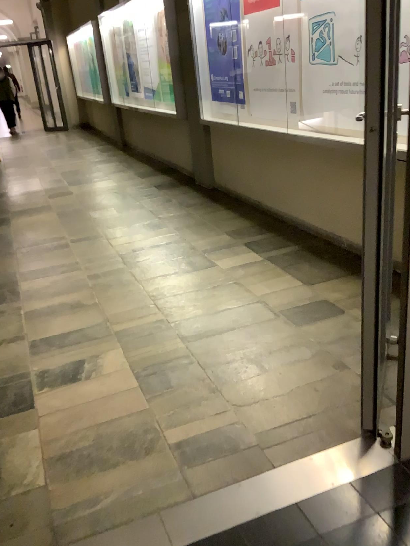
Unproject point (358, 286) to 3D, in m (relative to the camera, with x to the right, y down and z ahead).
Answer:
(0.89, 0.08, 3.08)

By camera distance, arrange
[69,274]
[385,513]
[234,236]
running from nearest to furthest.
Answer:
[385,513] → [69,274] → [234,236]

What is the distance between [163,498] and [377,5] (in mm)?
1656

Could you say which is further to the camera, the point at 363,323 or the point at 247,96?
the point at 247,96

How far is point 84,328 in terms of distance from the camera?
3007 mm

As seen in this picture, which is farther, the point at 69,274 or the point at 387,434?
the point at 69,274

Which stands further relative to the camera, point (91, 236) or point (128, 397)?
point (91, 236)

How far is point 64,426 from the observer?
2174 millimetres

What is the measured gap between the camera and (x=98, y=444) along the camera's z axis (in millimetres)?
2050

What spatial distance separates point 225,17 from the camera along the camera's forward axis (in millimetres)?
4533

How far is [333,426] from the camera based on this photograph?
2.01m

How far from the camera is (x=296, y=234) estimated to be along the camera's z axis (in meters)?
4.21

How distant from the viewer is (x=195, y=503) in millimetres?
1721

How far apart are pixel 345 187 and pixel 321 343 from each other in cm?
140

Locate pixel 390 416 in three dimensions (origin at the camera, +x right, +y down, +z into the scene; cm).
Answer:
(67, 52, 193)

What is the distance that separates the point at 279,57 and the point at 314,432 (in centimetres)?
296

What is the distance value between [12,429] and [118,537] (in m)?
0.80

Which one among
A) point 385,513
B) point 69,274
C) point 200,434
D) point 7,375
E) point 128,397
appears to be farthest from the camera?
point 69,274

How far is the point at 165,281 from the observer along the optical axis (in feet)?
11.5

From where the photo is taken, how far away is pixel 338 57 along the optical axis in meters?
3.25

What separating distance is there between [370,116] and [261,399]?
3.93 ft

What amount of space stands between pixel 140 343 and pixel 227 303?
2.00ft

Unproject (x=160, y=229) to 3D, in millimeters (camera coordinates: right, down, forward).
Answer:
(-393, -385, 4638)
